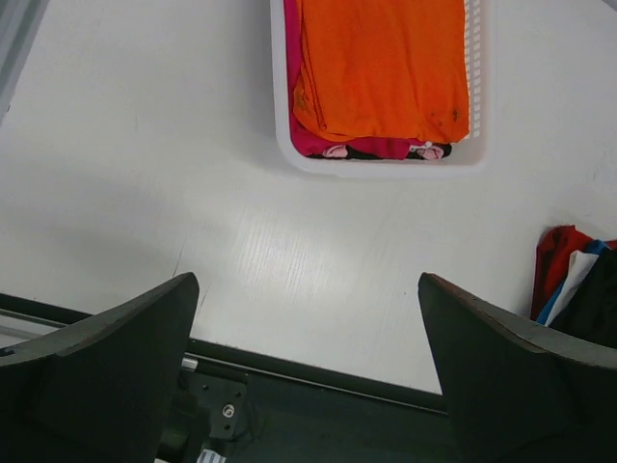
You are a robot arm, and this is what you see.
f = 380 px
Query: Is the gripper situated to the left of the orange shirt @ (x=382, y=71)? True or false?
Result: true
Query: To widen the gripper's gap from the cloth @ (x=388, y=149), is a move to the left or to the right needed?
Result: left
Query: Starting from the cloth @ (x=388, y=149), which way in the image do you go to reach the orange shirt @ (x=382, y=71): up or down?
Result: up
